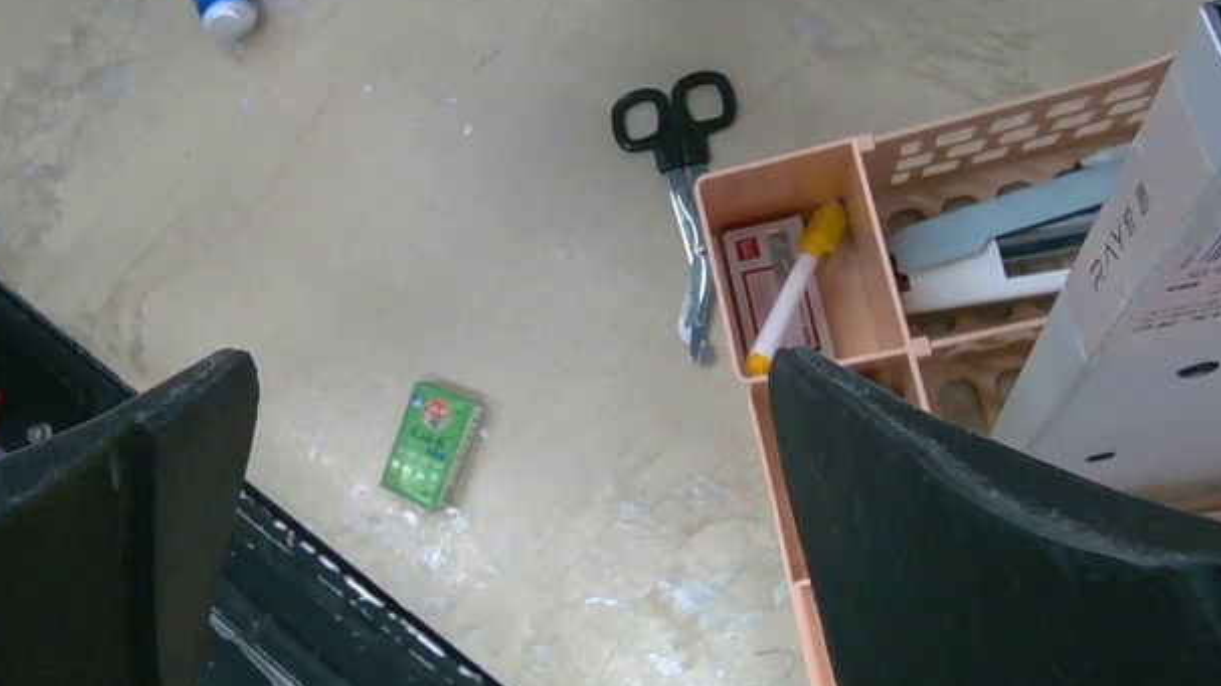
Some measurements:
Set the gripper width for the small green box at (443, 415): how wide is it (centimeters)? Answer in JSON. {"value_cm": 3.6}
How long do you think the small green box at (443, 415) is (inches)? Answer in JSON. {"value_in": 2.3}
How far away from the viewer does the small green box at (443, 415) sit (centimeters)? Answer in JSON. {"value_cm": 44.0}
